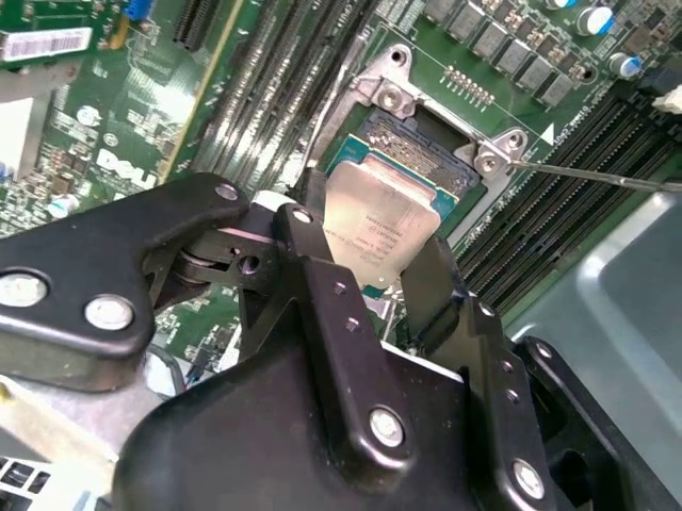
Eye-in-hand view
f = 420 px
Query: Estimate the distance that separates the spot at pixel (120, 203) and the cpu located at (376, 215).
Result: 85 mm
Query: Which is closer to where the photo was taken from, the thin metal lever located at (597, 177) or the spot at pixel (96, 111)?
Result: The thin metal lever located at (597, 177)
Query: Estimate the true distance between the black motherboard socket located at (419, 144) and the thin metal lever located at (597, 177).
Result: 64 mm
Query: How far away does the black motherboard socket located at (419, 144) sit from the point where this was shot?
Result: 165 mm
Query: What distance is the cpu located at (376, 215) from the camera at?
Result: 146 mm
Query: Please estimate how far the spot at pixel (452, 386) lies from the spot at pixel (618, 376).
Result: 101 mm
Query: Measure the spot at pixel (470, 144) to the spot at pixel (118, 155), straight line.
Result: 145 mm
